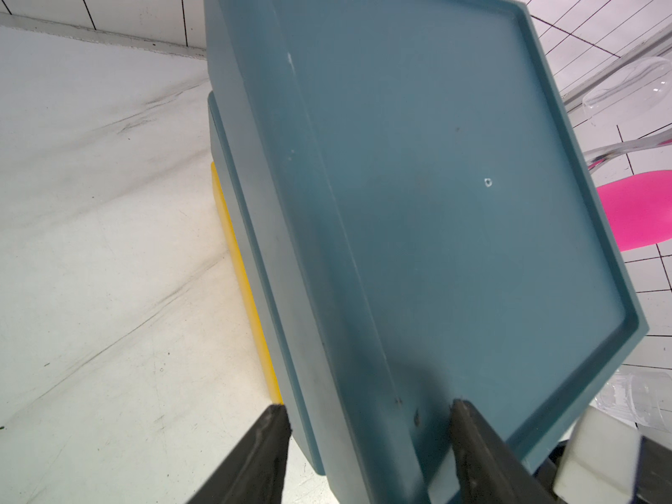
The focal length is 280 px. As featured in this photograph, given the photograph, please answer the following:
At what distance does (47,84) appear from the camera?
10.31 inches

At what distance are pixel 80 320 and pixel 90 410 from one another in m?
0.064

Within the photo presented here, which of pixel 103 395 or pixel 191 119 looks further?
pixel 191 119

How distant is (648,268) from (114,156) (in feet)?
2.733

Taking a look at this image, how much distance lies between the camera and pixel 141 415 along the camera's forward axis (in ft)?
0.780

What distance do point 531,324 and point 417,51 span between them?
4.77 inches

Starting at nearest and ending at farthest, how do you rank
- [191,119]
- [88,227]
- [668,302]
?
[88,227], [191,119], [668,302]

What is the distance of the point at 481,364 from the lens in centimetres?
10.1

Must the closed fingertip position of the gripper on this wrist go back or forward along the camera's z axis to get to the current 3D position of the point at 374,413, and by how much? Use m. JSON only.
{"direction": "back", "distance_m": 0.023}

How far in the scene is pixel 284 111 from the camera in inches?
3.23

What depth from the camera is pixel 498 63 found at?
0.471 ft

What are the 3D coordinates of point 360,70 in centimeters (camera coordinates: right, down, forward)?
(1.0, -6.3, 10.5)

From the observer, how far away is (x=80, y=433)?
22.3cm

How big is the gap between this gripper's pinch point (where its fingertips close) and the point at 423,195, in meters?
0.077

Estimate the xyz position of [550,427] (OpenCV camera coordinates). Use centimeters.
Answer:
(8.2, 6.3, 10.2)

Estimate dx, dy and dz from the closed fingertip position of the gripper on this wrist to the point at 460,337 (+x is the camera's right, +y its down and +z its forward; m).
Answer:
(0.038, -0.022, 0.005)

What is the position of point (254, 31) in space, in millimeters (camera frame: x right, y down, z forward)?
(-23, -60, 85)

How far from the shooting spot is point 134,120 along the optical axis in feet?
0.920

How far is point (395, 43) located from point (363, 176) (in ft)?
0.200

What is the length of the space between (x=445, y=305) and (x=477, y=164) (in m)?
0.064

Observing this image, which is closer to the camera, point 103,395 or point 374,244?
point 374,244

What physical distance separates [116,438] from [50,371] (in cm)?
6.7

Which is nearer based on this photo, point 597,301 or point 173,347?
point 597,301

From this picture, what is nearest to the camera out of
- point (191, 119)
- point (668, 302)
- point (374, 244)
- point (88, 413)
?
point (374, 244)

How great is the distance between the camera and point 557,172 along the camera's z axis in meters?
0.146

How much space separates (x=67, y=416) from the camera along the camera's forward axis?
0.731 ft

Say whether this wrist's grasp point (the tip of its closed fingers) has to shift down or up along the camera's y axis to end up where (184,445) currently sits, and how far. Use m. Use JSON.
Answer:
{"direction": "down", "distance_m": 0.099}
